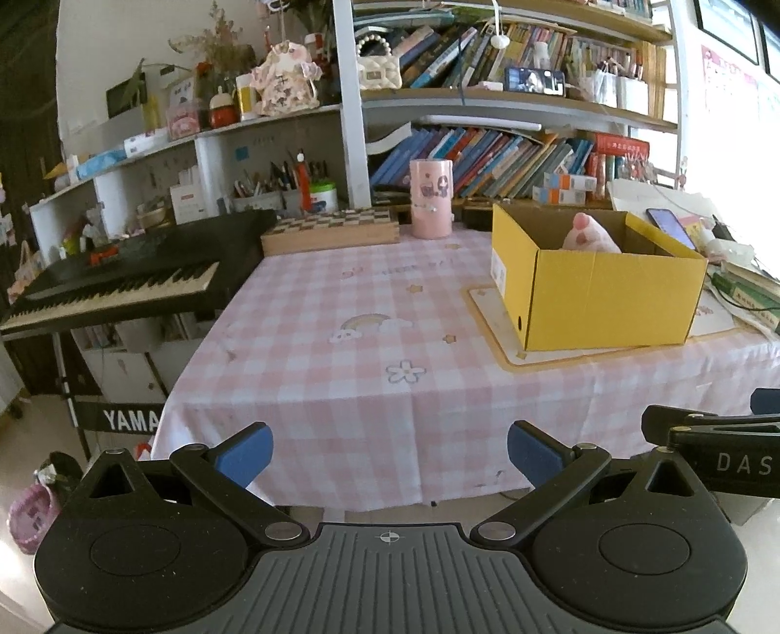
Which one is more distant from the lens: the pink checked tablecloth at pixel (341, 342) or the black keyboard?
the black keyboard
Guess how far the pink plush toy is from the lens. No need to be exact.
15 inches
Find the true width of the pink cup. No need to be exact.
3 inches
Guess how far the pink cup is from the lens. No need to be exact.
27 inches
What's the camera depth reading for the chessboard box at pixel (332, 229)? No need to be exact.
28 inches
